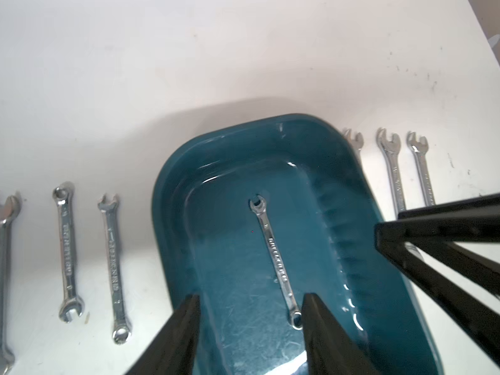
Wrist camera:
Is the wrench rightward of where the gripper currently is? Yes.
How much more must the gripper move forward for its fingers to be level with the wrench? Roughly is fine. 9 centimetres.
